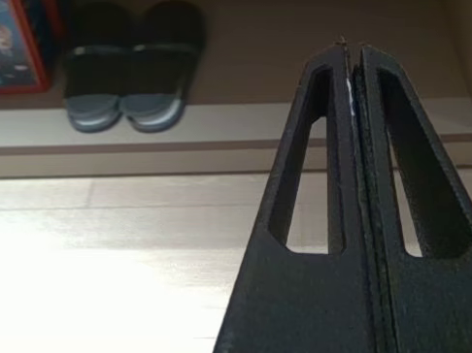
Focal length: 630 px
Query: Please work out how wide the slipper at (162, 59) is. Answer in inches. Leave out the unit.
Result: 3.9
